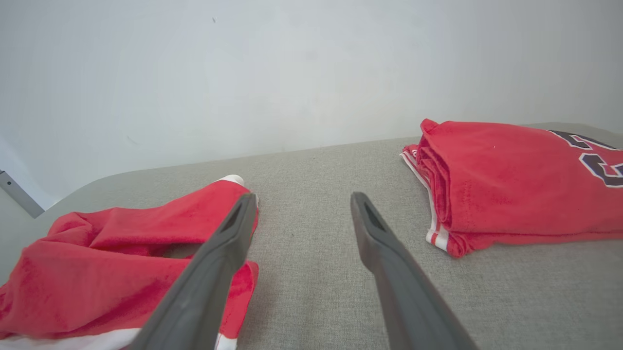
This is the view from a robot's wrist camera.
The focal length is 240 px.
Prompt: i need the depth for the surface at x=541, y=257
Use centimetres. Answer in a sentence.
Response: In camera coordinates, the surface at x=541, y=257 has a depth of 17.3 centimetres.

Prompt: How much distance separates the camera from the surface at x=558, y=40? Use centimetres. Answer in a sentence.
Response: Measured from the camera, the surface at x=558, y=40 is 38.9 centimetres away.

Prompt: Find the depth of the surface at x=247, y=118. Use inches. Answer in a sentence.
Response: Relative to the camera, the surface at x=247, y=118 sits at a depth of 22.7 inches.

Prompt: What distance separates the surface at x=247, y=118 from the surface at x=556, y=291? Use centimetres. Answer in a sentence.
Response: The actual distance between the surface at x=247, y=118 and the surface at x=556, y=291 is close to 58.8 centimetres.

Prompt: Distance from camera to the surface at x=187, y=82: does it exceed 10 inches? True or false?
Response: true

